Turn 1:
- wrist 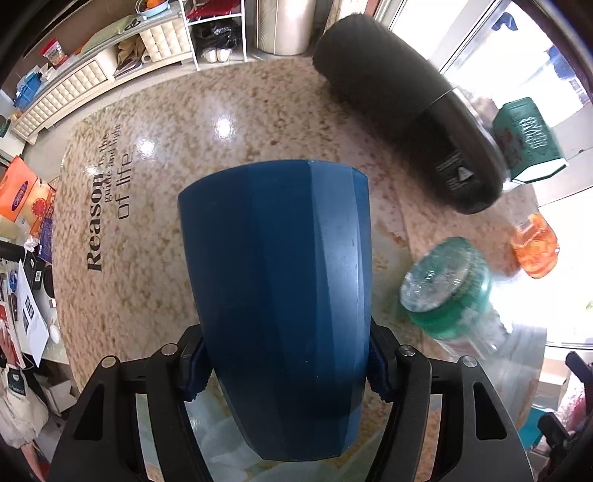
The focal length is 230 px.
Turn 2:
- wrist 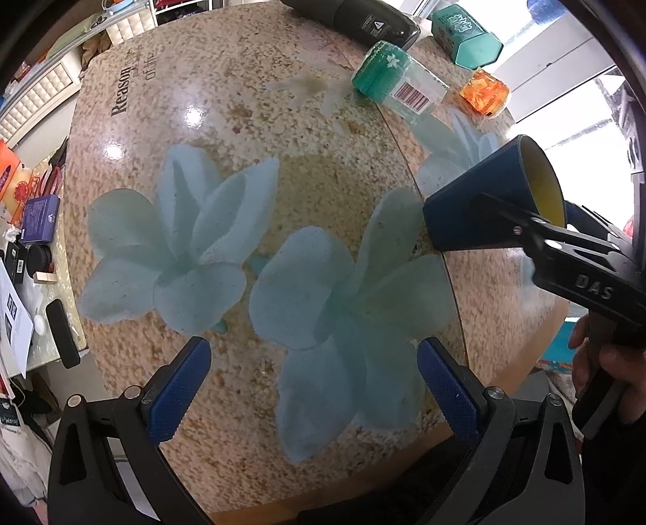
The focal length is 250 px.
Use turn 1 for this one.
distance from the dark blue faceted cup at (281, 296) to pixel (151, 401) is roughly 0.053 meters
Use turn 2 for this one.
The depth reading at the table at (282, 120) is 0.187 meters.
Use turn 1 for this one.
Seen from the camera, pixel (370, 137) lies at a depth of 0.172 meters.
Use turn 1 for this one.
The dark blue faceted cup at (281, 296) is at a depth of 0.059 meters.
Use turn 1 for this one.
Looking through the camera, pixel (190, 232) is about 0.066 meters away.
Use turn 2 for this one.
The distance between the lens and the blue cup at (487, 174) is 0.122 meters.
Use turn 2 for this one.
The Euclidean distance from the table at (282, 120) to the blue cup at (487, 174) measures 0.168 meters.
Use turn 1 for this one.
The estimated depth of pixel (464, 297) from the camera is 0.094 meters.
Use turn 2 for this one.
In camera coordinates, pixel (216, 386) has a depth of 0.161 meters.
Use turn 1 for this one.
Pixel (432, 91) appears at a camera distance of 0.103 meters.
